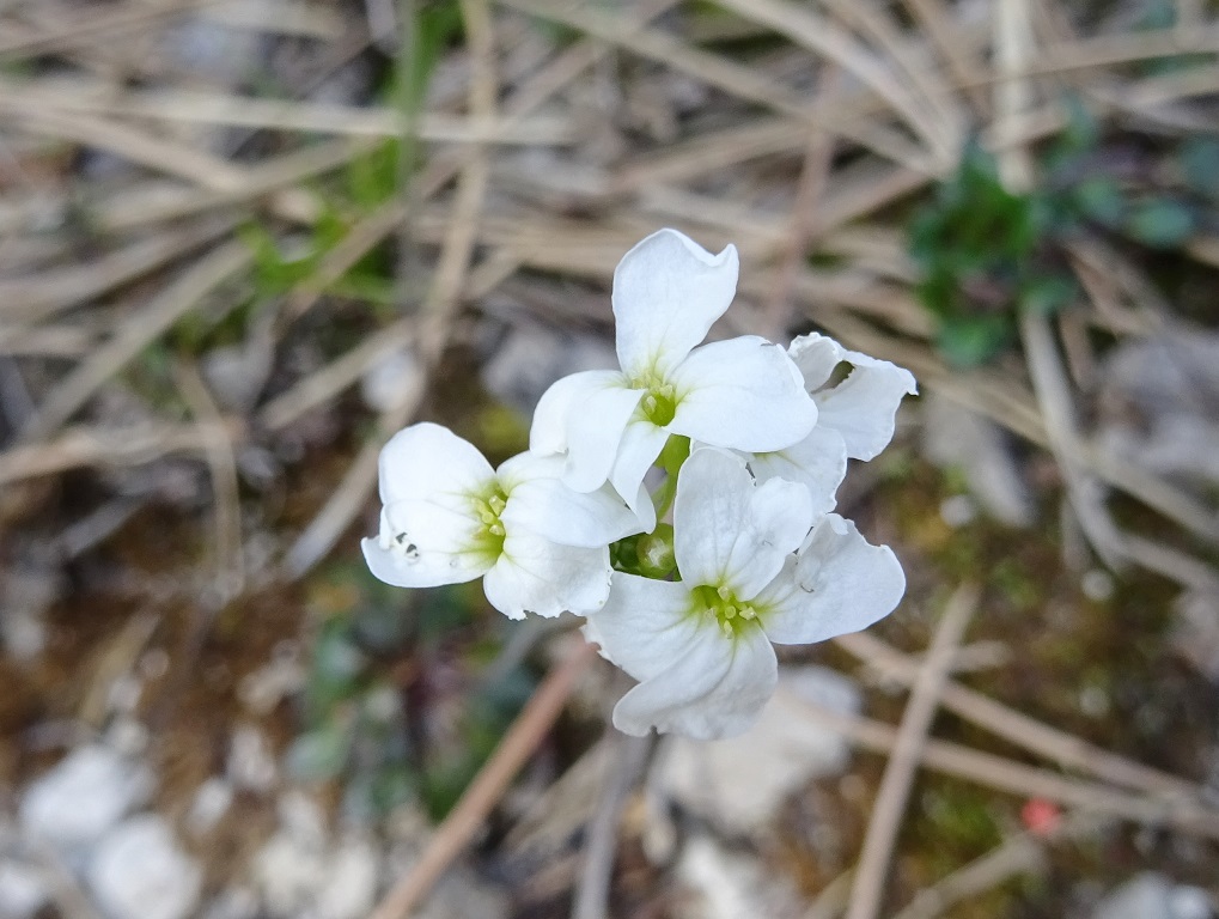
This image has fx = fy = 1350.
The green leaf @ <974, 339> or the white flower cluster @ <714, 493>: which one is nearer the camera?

white flower cluster

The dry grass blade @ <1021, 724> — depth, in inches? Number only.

3.9

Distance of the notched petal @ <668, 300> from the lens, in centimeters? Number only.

7.1

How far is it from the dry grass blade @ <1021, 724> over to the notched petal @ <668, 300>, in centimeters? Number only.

4.9

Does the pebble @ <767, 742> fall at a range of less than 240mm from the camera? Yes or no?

Yes.

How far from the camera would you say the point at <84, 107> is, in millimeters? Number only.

125

